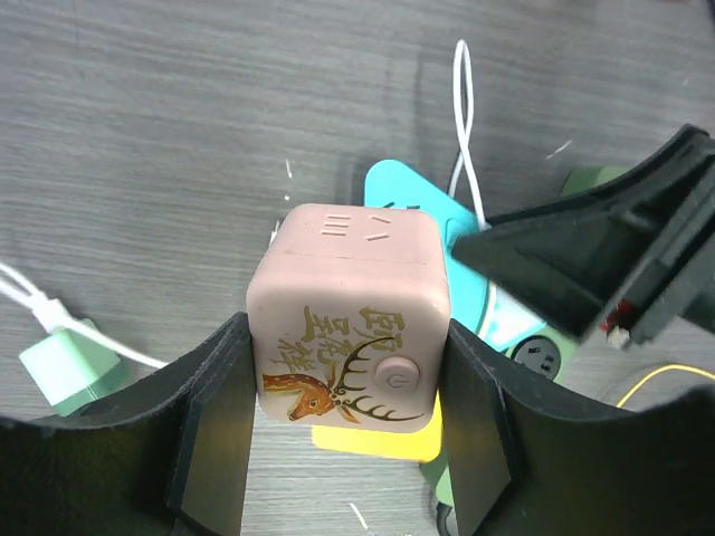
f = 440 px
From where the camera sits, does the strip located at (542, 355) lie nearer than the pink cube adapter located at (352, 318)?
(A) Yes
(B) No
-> (B)
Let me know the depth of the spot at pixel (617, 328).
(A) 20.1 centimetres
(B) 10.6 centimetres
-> (A)
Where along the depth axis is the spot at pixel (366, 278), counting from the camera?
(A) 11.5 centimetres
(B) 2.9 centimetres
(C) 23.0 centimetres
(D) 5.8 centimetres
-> (A)
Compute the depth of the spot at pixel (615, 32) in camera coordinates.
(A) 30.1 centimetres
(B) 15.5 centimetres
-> (A)
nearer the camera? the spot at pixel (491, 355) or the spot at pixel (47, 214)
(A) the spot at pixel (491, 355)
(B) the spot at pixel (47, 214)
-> (A)
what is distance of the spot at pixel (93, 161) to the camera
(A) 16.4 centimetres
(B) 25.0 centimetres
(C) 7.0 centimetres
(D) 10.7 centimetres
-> (B)
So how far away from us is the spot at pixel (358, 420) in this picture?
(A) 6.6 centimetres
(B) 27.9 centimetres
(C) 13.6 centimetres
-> (C)
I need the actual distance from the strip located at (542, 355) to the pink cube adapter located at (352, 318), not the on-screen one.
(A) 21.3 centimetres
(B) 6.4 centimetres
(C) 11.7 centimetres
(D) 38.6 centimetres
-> (A)
